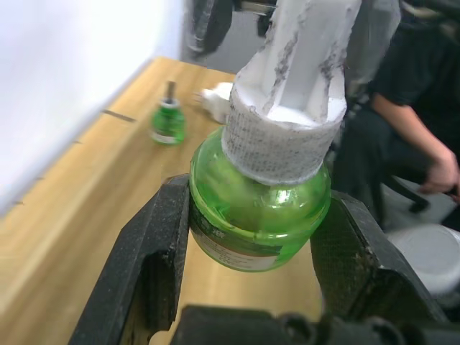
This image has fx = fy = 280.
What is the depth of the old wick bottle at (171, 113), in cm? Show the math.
Physical size ≈ 3.6 cm
Edge pixels: (153, 113), (182, 113)
Size in pixels = 182 - 153 = 29 px
Depth = focal length × physical size / size in pixels = 280 × 3.6 / 29 = 34.8 cm
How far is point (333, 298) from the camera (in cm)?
7.3
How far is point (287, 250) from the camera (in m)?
0.074
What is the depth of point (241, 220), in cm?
6.8
